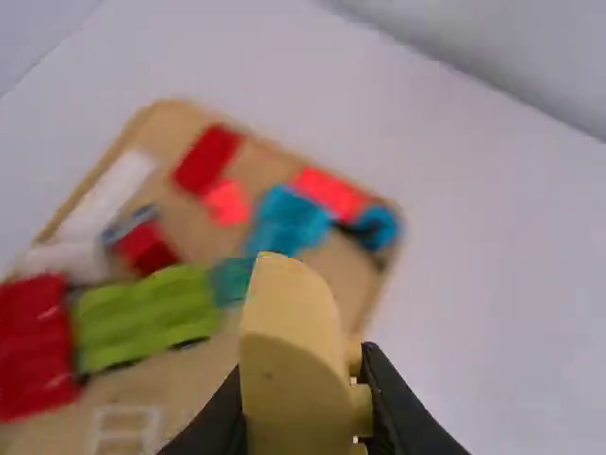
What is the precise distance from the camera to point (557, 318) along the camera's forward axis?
0.319 m

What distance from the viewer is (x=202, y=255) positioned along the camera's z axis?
30.7 cm

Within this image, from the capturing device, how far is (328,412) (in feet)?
0.210

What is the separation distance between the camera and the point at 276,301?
6.5 centimetres

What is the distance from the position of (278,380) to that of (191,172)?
29.6 cm

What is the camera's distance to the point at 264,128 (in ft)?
1.153

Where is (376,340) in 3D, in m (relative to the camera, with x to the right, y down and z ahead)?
(0.053, 0.089, 0.300)

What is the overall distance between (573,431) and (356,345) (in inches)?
12.43

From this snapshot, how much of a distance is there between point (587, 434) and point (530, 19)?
37.3cm

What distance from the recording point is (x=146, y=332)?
0.859ft

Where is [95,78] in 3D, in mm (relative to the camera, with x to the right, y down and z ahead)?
(-209, -148, 354)

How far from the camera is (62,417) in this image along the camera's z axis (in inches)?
10.39

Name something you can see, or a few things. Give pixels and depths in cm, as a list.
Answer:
- yellow block [289,365]: 6.0 cm

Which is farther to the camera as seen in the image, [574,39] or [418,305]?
[574,39]

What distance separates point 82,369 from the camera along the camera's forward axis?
0.258m

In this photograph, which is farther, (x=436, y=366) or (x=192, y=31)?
(x=192, y=31)

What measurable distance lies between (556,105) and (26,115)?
539 mm
